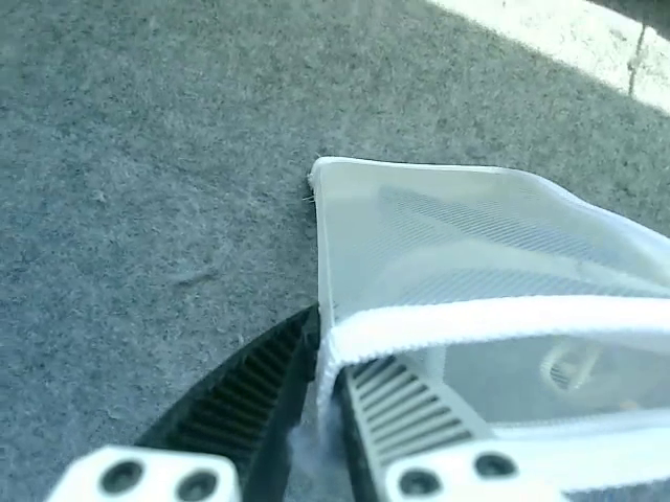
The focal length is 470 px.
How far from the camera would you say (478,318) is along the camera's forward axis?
10.7cm

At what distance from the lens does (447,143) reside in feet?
0.983

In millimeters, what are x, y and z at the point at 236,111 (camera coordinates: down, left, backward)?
(-87, 61, -295)

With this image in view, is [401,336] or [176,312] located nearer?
[401,336]

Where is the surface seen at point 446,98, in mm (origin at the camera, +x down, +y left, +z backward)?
(-96, -71, -300)

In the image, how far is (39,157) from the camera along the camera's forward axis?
290 millimetres

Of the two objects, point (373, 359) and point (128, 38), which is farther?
point (128, 38)

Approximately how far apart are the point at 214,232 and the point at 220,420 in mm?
213

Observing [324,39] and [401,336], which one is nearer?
[401,336]

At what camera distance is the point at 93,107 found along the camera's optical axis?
11.50 inches

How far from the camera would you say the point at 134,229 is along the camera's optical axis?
0.955 feet

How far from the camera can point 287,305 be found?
0.293 m

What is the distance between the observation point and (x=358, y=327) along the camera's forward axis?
110mm

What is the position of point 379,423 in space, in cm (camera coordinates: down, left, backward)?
(3.3, -0.9, -9.0)

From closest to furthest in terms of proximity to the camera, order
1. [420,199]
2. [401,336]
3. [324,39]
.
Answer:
[401,336], [420,199], [324,39]

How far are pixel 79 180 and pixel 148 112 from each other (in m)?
0.059

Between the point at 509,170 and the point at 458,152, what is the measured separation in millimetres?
35

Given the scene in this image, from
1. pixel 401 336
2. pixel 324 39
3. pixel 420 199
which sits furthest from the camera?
pixel 324 39

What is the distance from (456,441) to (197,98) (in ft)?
0.884

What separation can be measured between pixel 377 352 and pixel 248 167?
8.33 inches

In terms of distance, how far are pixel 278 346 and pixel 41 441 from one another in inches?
9.95

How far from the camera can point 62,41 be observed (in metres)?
0.292

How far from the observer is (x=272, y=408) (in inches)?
3.77
